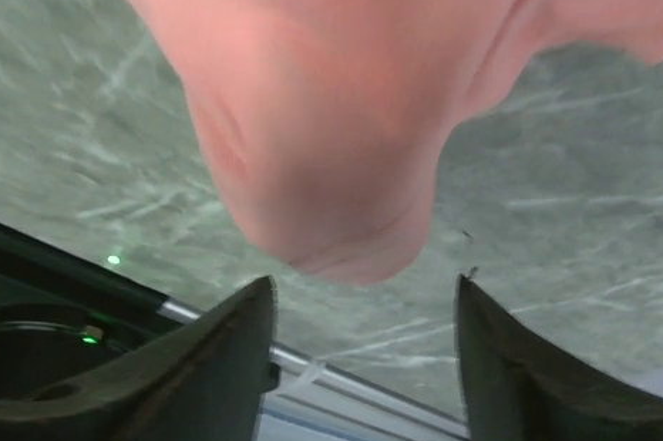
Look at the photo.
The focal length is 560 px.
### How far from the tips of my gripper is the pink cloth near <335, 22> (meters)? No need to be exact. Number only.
0.07

